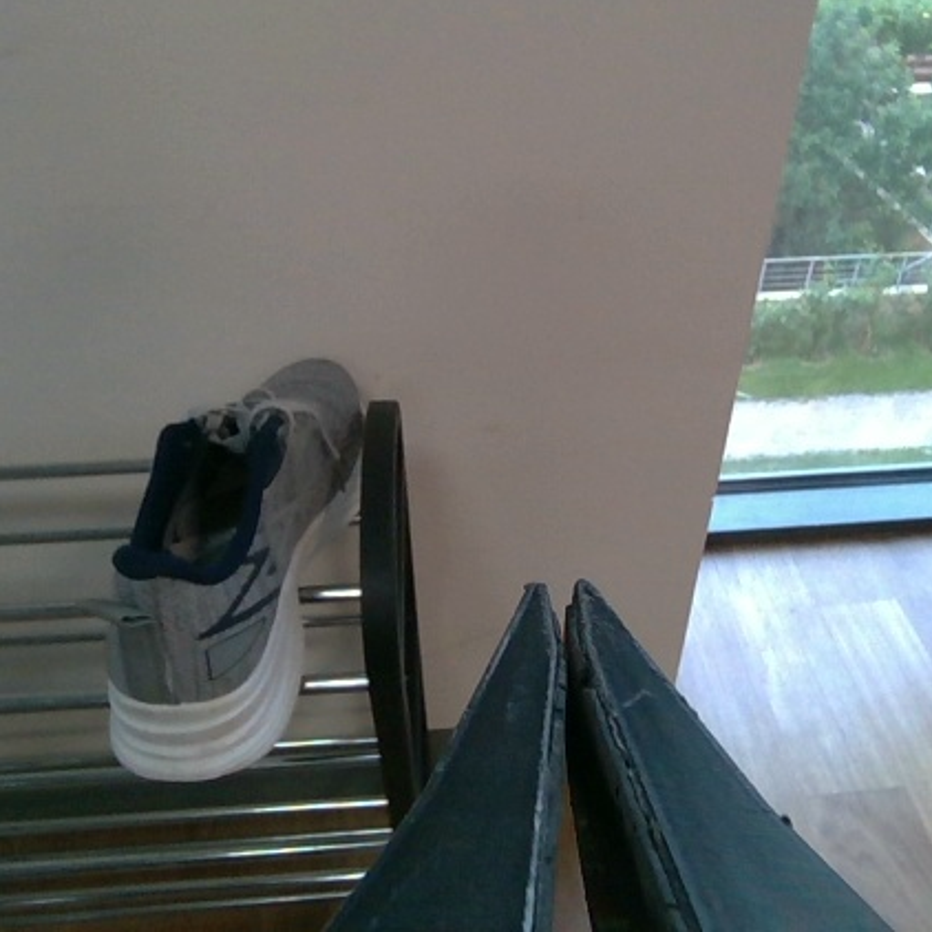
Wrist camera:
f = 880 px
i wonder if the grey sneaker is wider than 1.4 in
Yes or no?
Yes.
